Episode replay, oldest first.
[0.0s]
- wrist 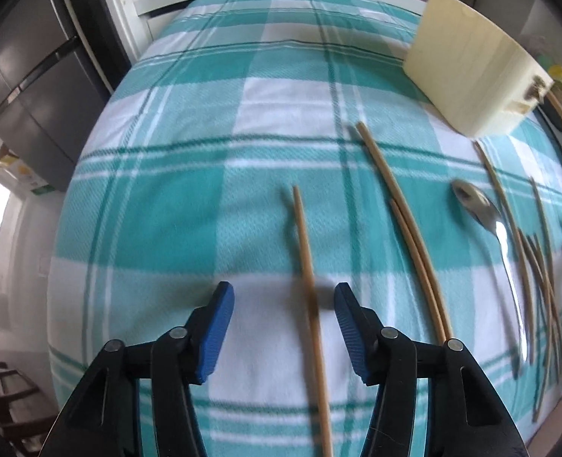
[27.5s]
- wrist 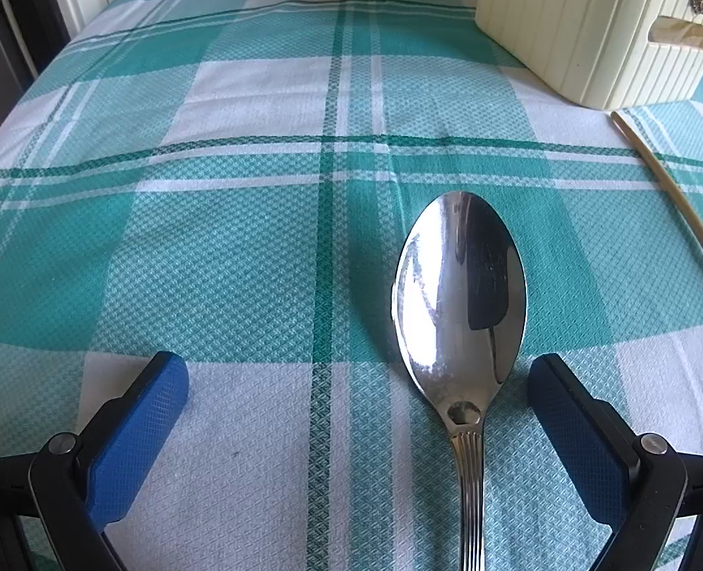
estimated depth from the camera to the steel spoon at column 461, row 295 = 11.2 centimeters.
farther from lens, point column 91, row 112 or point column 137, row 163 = Point column 91, row 112.
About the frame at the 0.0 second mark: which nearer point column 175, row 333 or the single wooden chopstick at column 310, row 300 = Point column 175, row 333.
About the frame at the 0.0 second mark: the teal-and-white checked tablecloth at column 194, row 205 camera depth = 14.0 centimeters.
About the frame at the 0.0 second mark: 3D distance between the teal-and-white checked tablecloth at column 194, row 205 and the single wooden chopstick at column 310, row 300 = 9.1 centimeters.
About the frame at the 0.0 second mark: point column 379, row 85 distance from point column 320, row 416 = 27.6 centimeters.
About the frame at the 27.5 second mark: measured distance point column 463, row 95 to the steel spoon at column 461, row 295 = 12.2 centimeters.
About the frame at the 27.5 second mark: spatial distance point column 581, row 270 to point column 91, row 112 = 26.1 centimeters.
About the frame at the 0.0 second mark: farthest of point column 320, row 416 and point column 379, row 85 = Point column 379, row 85.
